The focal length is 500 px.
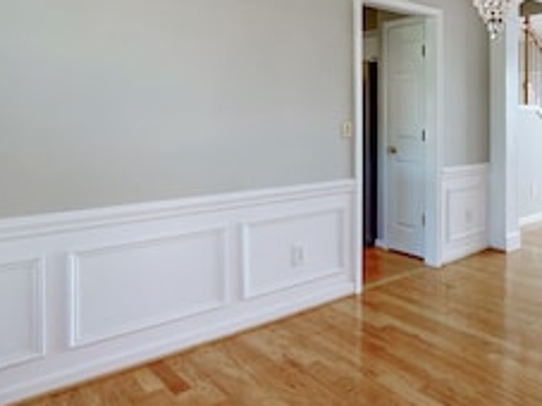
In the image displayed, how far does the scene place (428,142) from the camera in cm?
417

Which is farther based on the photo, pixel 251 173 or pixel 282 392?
pixel 251 173

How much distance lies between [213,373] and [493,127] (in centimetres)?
308

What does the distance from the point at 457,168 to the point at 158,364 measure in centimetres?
265

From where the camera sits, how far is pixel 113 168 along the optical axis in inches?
116

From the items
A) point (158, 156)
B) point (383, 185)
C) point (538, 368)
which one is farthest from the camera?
point (383, 185)

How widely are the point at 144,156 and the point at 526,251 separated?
3.38 metres

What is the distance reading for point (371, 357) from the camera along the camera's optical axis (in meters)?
2.87

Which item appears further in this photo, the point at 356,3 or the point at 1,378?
the point at 356,3

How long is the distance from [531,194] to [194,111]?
166 inches

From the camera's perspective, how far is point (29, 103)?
2729mm

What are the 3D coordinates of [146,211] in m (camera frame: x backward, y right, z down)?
(-3.06, -0.58, 0.01)

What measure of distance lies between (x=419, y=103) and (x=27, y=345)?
303 centimetres

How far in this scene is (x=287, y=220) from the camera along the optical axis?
3.52 metres

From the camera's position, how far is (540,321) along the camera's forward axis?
9.77 feet

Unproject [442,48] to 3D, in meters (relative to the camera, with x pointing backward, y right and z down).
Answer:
(-3.94, 1.46, -1.30)

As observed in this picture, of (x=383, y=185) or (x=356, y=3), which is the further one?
(x=383, y=185)

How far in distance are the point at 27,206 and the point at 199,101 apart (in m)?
0.93

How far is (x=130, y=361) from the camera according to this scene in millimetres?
3146

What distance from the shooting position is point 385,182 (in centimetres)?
480

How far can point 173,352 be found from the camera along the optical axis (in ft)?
10.6

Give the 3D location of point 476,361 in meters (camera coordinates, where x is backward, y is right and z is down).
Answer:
(-2.64, 1.11, 0.84)

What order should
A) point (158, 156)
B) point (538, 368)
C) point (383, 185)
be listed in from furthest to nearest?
point (383, 185) > point (158, 156) > point (538, 368)
